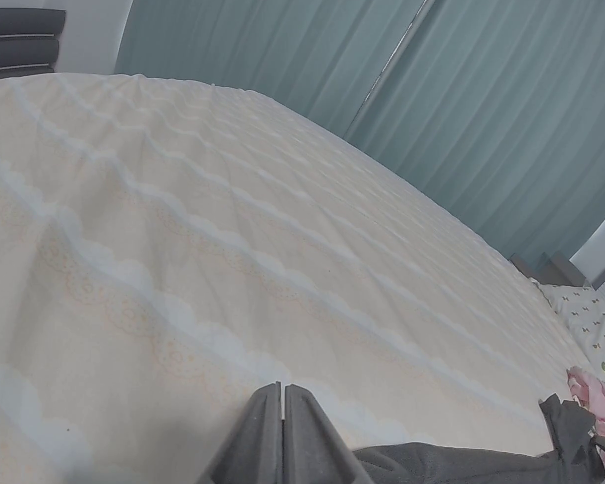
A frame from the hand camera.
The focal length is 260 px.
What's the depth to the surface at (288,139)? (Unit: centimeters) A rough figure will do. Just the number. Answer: 54
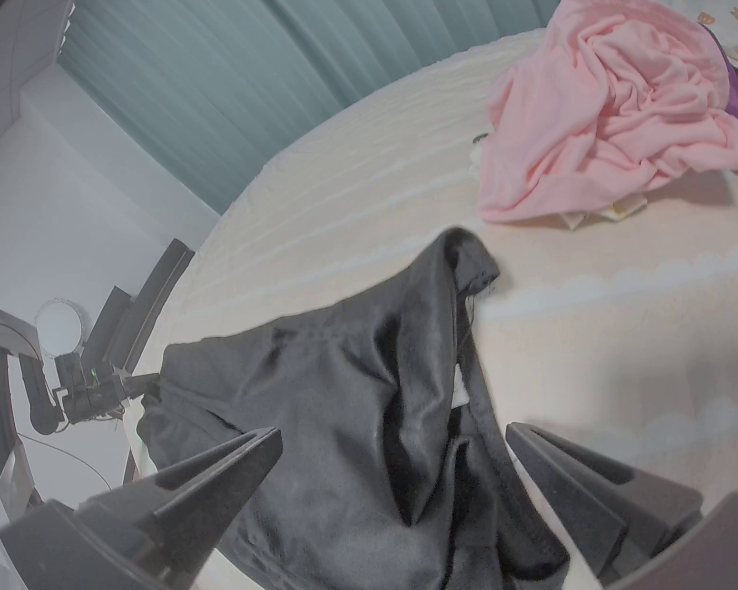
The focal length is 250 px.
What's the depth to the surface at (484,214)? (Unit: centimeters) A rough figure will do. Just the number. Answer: 16
